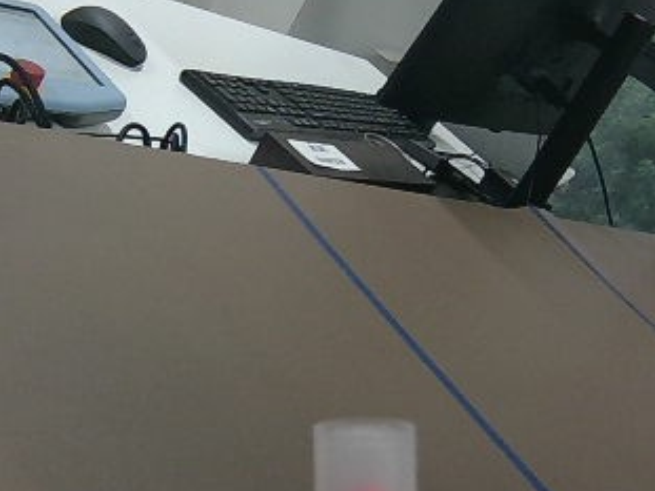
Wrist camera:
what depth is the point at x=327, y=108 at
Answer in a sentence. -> The camera sees the point at x=327, y=108 at a depth of 52.5 in.
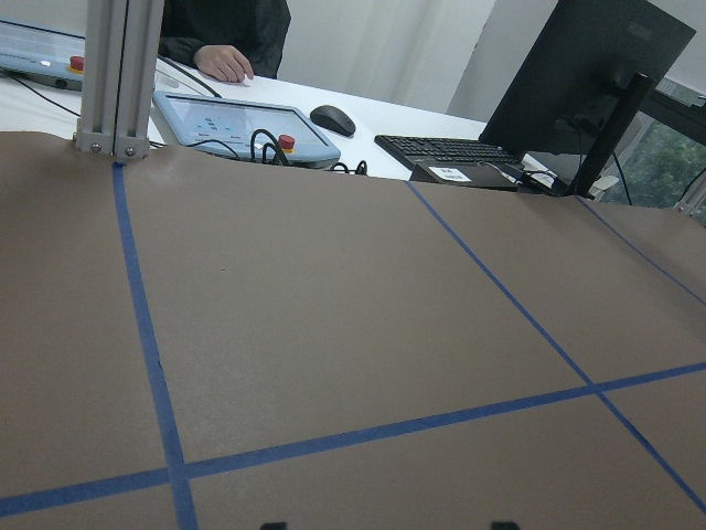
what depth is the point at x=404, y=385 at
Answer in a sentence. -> The camera sees the point at x=404, y=385 at a depth of 16.3 in.
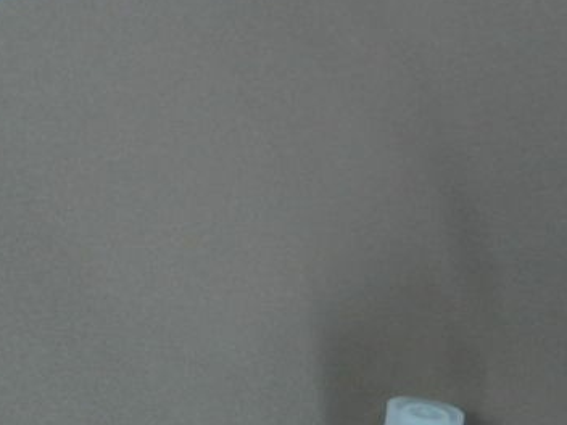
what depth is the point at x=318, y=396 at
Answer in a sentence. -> The camera sees the point at x=318, y=396 at a depth of 6.3 in.
